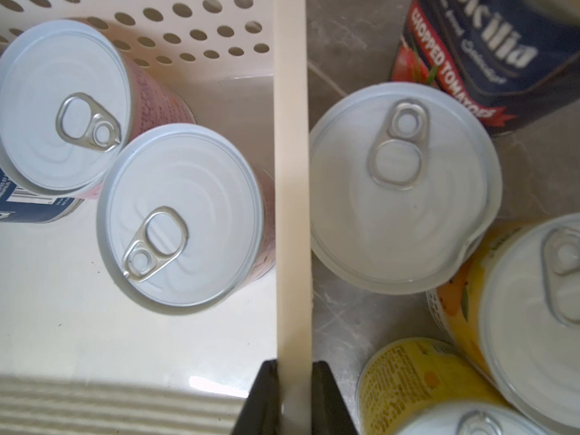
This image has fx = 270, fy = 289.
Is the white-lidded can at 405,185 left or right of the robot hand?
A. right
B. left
A.
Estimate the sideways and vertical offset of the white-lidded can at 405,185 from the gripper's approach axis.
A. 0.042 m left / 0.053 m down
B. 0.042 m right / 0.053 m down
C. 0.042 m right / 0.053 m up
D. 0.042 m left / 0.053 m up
C.
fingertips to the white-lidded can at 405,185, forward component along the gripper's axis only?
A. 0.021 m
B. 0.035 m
B.
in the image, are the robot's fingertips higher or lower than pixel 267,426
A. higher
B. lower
A.
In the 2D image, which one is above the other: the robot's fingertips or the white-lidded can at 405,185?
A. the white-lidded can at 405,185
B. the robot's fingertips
A.
